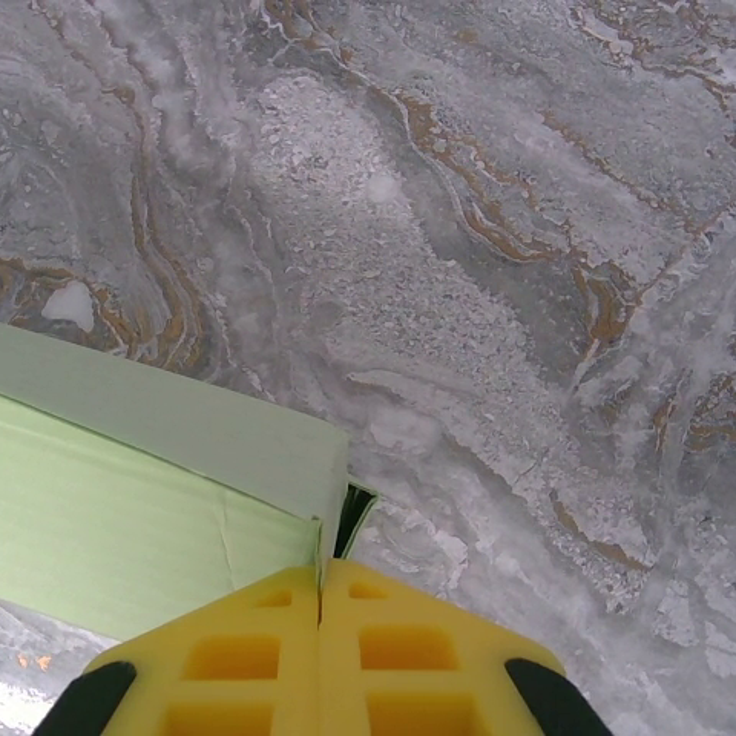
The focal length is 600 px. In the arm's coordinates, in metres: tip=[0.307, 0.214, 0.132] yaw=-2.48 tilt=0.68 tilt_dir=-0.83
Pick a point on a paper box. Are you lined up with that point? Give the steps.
Paper box: at (51, 508)
Spot straight below the gripper: (341, 549)
Error right in the picture ≈ -0.046 m
Error up in the picture ≈ 0.014 m
Picture right, in the arm's axes = (cos(yaw), sin(yaw)) = (cos(-2.48), sin(-2.48)) = (-0.789, -0.614)
Picture up, in the arm's axes = (-sin(yaw), cos(yaw)) = (0.614, -0.789)
Move = error right * picture right + error up * picture up = -0.046 * (-0.789, -0.614) + 0.014 * (0.614, -0.789) = (0.045, 0.017) m
Target = tip + move = (0.307, 0.214) + (0.045, 0.017) = (0.352, 0.231) m
Length of the move = sqrt(0.045^2 + 0.017^2) = 0.048 m
Lined up (within 0.02 m)? 0.048 >= 0.02, so no
